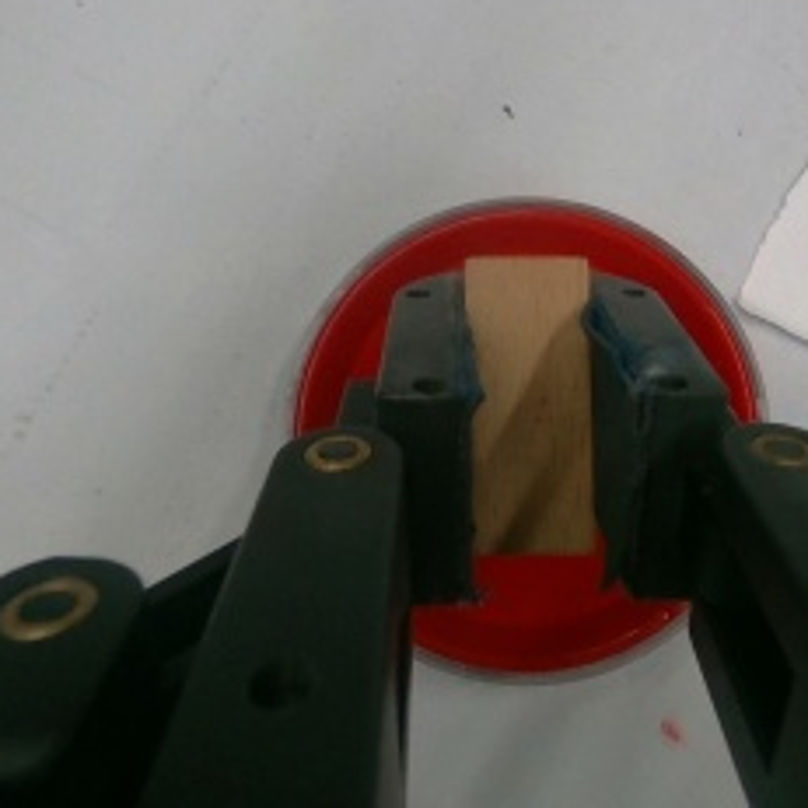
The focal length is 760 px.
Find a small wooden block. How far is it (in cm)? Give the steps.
Pixel: (522, 292)
Edges: (527, 259), (532, 549)
Size in pixels = √((532 - 527)² + (549 - 259)²) = 290 px
Real size ≈ 3.8 cm
Depth = focal length · real size / size in pixels = 760 · 3.8 / 290 = 10.0 cm
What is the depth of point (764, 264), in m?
0.137
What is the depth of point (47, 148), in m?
0.147
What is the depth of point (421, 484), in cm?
8.2
